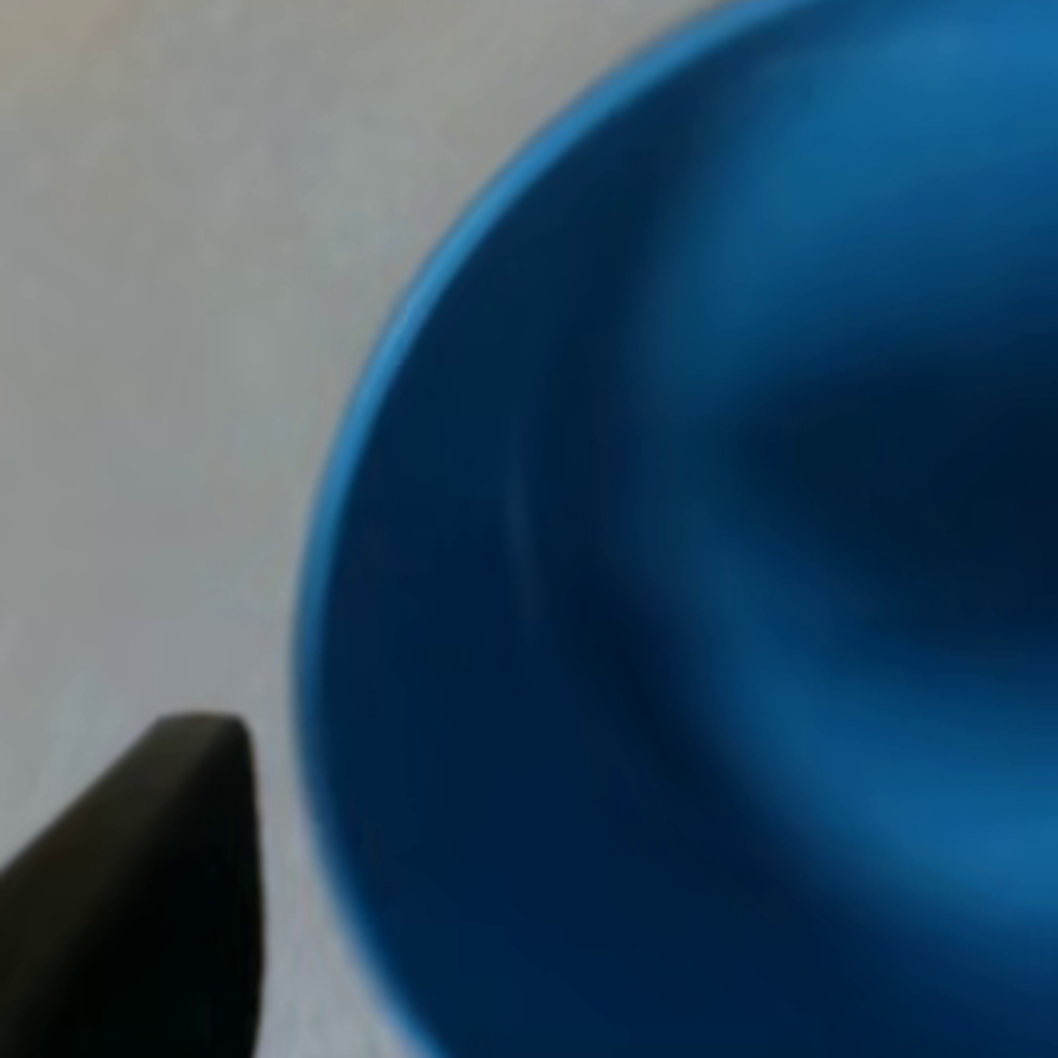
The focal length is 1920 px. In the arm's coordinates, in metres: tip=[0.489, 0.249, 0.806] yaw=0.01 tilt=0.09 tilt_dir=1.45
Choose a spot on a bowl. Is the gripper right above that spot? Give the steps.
Bowl: at (964, 494)
Going straight down, the gripper lands at: (648, 459)
Error right in the picture ≈ 0.032 m
Error up in the picture ≈ -0.005 m
Picture right, in the arm's axes = (cos(yaw), sin(yaw)) = (cos(0.01), sin(0.01)) = (1.000, 0.010)
Picture up, in the arm's axes = (-sin(yaw), cos(yaw)) = (-0.010, 1.000)
Move = error right × picture right + error up × picture up = 0.032 × (1.000, 0.010) + (-0.005) × (-0.010, 1.000) = (0.032, -0.005) m
Target = tip + move = (0.489, 0.249) + (0.032, -0.005) = (0.521, 0.244) m
Length of the move = √(0.032² + (-0.005)²) = 0.032 m
Lined up (within 0.02 m)? 0.032 ≥ 0.02, so no
